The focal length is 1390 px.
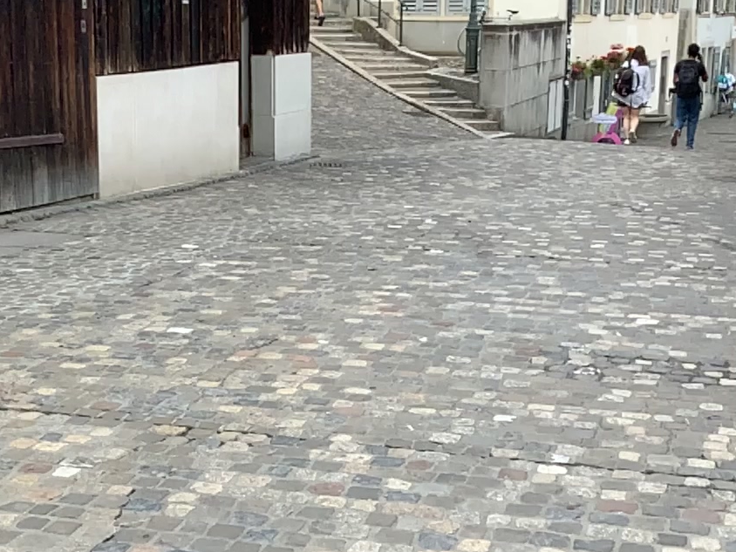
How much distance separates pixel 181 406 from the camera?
4.66 meters

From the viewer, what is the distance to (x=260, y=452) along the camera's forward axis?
4.19 meters

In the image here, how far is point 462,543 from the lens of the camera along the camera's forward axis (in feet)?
11.5

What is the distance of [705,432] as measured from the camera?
14.7ft

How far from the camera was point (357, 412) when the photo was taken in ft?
15.1

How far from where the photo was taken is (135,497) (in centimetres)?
380

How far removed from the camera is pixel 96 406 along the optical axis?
4664 mm
